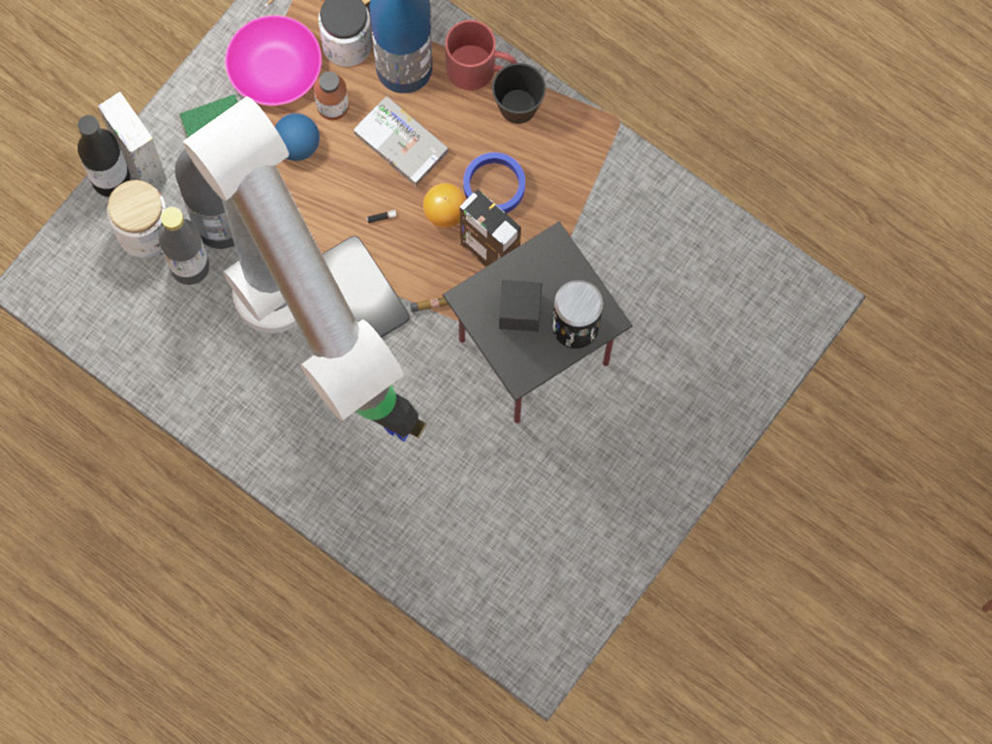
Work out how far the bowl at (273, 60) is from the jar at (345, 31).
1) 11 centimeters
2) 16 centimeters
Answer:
2
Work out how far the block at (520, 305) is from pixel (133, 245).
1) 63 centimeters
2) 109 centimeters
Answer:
1
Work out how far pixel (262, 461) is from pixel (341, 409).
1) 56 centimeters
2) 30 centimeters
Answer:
1
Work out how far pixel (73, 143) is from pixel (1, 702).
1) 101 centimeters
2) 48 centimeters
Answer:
1
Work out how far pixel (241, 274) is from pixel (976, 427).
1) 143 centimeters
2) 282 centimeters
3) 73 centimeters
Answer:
1
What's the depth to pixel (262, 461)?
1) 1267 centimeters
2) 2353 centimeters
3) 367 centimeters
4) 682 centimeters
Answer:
3
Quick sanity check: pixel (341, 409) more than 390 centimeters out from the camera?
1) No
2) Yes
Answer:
1
